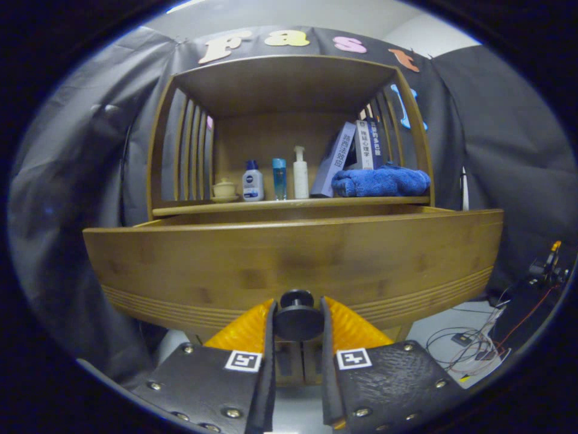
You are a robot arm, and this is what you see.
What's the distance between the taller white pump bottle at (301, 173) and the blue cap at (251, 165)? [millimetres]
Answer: 154 millimetres.
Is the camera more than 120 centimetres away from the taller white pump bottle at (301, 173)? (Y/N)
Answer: N.
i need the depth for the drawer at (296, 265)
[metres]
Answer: 0.167 metres.
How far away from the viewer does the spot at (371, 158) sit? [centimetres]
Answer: 48.6 centimetres.
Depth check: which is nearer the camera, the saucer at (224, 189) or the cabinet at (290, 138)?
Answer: The saucer.
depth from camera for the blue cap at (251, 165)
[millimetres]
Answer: 571 millimetres.
